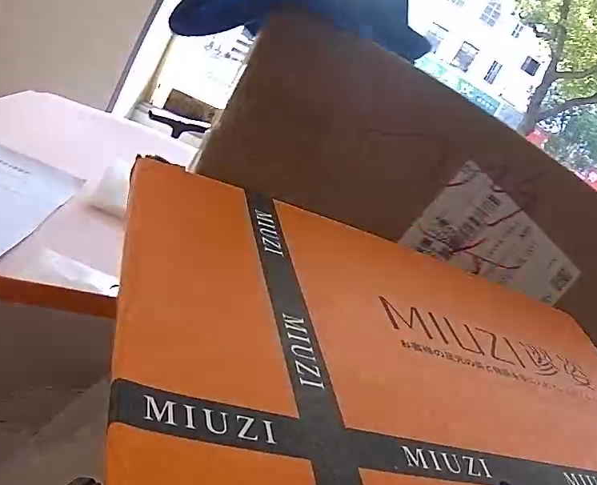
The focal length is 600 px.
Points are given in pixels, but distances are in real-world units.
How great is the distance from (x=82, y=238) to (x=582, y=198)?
1.571 ft

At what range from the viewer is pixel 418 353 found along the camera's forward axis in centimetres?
20.4

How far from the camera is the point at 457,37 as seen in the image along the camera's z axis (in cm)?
362.8

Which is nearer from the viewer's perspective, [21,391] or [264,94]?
[21,391]

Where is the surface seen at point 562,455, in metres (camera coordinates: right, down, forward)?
(0.098, 0.075, 0.194)

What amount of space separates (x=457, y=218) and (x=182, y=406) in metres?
0.312

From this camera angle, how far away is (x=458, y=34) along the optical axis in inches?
142.68

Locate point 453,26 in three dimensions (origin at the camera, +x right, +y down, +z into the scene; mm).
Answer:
(976, -1413, 3606)

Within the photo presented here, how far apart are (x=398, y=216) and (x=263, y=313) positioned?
0.239m

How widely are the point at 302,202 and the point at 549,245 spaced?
187mm

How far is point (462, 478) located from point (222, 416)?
0.073 meters

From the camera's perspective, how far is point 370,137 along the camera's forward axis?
0.387 meters

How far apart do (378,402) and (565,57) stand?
4.090 meters

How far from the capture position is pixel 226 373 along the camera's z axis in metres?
0.151

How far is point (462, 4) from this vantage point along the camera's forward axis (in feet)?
11.639

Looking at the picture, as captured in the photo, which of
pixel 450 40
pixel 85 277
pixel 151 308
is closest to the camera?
pixel 151 308

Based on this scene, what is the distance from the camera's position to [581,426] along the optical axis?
8.62 inches

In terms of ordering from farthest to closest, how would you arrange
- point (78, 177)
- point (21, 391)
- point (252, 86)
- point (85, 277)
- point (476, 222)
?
point (78, 177), point (85, 277), point (476, 222), point (252, 86), point (21, 391)

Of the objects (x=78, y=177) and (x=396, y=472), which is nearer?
(x=396, y=472)

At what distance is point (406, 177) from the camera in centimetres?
39.7

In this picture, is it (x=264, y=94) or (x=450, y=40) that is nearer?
(x=264, y=94)

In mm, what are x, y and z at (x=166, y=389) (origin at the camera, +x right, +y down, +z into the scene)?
(-31, 34, 137)

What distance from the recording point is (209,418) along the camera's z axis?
5.29 inches
